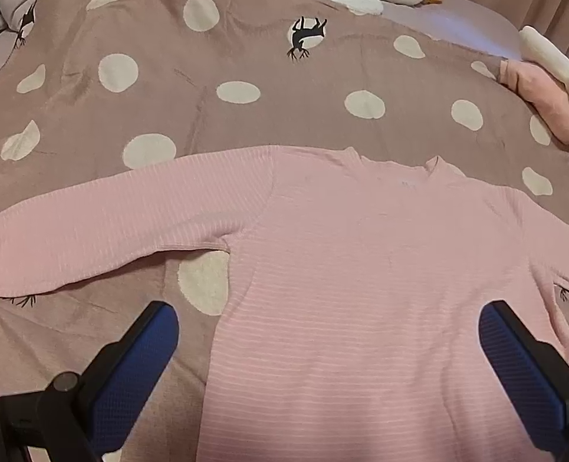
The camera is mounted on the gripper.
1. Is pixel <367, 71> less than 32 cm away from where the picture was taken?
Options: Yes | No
No
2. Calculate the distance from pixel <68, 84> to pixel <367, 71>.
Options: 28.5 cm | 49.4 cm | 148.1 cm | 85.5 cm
49.4 cm
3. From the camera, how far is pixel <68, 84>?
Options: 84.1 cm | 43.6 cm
43.6 cm
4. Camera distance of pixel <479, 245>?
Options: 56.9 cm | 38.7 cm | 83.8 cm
38.7 cm
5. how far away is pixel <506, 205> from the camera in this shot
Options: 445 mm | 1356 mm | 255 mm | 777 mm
445 mm
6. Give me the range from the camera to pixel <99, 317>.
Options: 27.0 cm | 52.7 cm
27.0 cm
